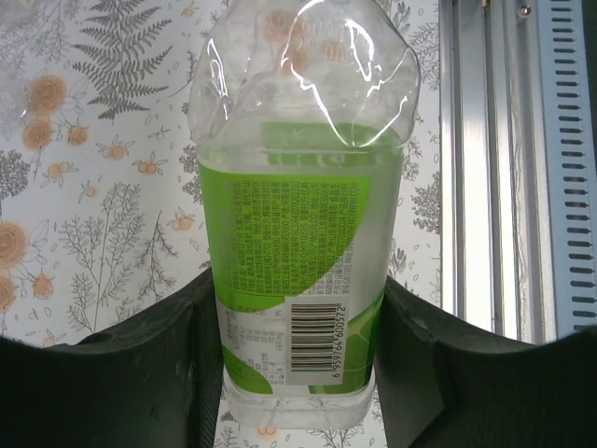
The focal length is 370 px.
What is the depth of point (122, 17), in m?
0.36
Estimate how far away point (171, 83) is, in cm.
34.4
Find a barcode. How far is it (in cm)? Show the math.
Location: (315, 331)
Edge pixels: (290, 337), (341, 337)
Size in the image = 341 - 290 = 51 px
True size: about 1.4 cm
Distance from the camera = focal length * true size / size in the image = 370 * 1.4 / 51 = 10.2 cm
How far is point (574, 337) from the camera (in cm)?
3.7
